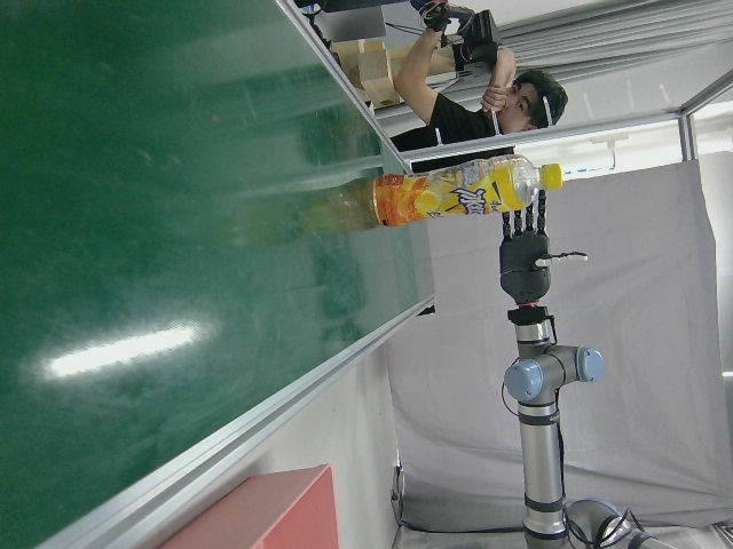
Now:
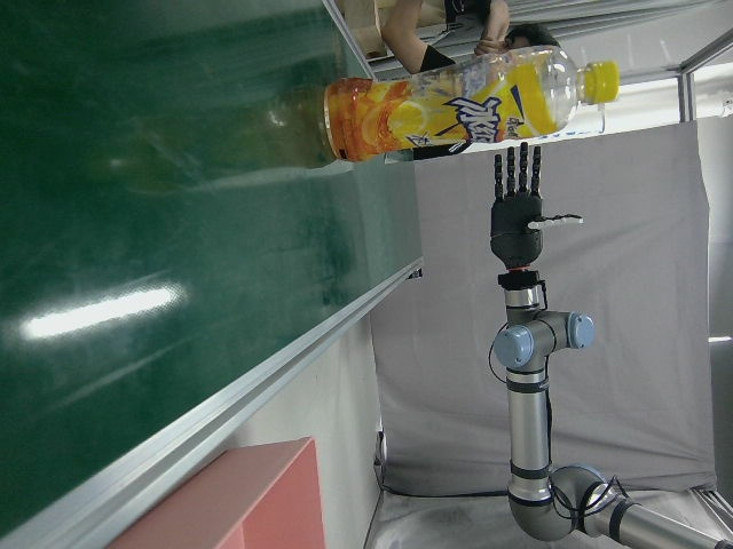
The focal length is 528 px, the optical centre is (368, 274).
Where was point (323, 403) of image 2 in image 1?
[340, 435]
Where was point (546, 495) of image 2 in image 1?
[561, 528]
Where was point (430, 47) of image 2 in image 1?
[439, 94]
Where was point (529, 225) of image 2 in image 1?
[537, 263]
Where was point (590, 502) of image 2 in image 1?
[605, 535]
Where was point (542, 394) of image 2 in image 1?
[553, 426]
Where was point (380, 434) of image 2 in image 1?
[398, 468]
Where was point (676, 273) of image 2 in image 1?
[685, 307]
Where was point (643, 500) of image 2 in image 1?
[662, 536]
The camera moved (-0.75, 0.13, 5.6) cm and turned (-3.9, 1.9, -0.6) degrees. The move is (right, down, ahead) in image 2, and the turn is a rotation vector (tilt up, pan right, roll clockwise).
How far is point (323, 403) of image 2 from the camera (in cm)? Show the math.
Match in image 1: (340, 435)
Lens distortion: small
Without the rotation = (340, 435) rotated by (3.9, -1.9, 0.6) degrees = (322, 396)
Shift in y = 396 - 403 = -7 px, too small to triangulate
Depth by eye: about 102.0 cm
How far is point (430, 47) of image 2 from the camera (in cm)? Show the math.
Match in image 1: (439, 94)
Lens distortion: small
Without the rotation = (439, 94) rotated by (3.9, -1.9, 0.6) degrees = (425, 54)
Shift in y = 54 - 47 = 7 px, too small to triangulate
Depth by eye: about 163.6 cm
